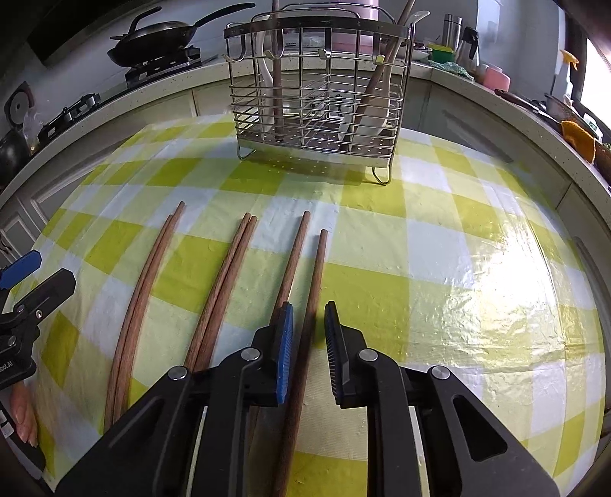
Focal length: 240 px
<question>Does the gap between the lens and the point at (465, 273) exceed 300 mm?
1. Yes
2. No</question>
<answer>2. No</answer>
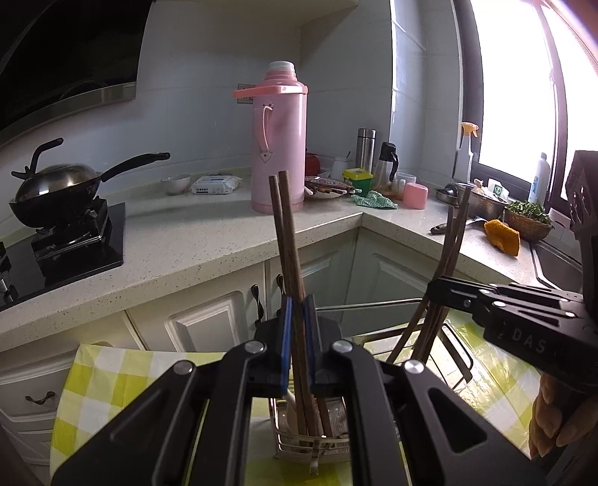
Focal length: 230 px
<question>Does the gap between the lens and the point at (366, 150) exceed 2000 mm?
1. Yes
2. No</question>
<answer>2. No</answer>
